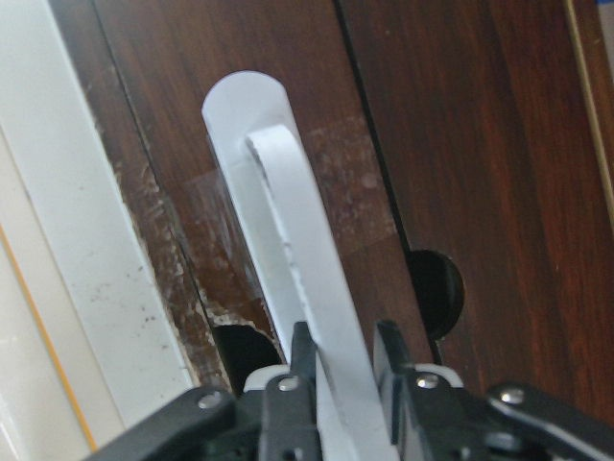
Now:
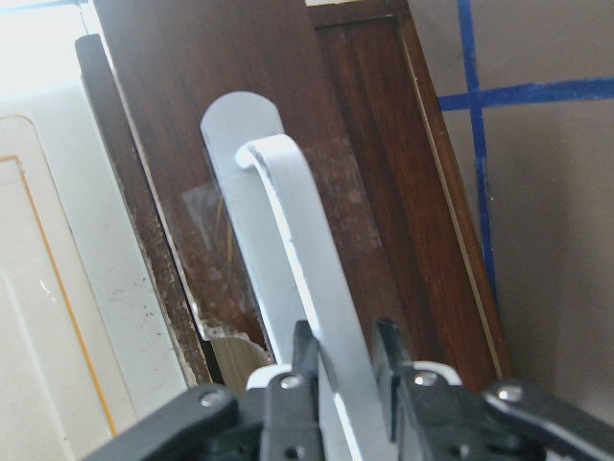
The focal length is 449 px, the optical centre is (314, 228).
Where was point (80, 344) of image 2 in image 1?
[52, 361]
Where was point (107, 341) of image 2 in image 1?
[92, 357]
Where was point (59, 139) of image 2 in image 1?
[2, 54]
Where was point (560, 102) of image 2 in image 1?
out of view
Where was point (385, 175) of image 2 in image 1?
[504, 108]
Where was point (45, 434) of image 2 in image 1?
out of view
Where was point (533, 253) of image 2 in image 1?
out of view
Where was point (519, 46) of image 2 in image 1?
out of view
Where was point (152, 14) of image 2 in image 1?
out of view
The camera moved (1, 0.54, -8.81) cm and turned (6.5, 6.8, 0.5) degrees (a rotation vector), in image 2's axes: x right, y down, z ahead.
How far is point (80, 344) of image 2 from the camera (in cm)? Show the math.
In image 1: (52, 361)
Lens distortion: small
With the camera's turn undone = (52, 361) rotated by (-6.5, -6.8, -0.5) degrees = (-38, 436)
Disparity in x = -38 - 80 = -118 px
Pixels from centre = -38 - 314 = -352 px
Depth = (focal length * move right - pixels from centre * move ahead) / disparity = (449 * 1 - (-352) * (-8.81)) / (-118) = (449 - 3101.12) / (-118) = -2652.12 / (-118) = 22.5 cm
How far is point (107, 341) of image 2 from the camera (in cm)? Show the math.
In image 1: (92, 357)
Lens distortion: small
With the camera's turn undone = (92, 357) rotated by (-6.5, -6.8, -0.5) degrees = (11, 428)
Disparity in x = 11 - 107 = -96 px
Pixels from centre = 11 - 314 = -303 px
Depth = (focal length * move right - pixels from centre * move ahead) / disparity = (449 * 1 - (-303) * (-8.81)) / (-96) = (449 - 2669.43) / (-96) = -2220.43 / (-96) = 23.1 cm
